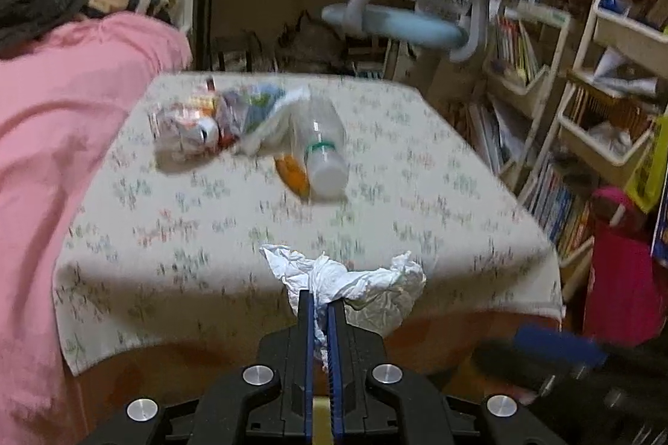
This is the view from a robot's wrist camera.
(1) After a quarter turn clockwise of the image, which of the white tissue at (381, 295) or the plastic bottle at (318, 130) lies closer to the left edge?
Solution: the white tissue
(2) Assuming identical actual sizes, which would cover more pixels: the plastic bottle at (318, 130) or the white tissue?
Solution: the white tissue
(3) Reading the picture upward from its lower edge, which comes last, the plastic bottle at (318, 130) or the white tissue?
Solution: the plastic bottle
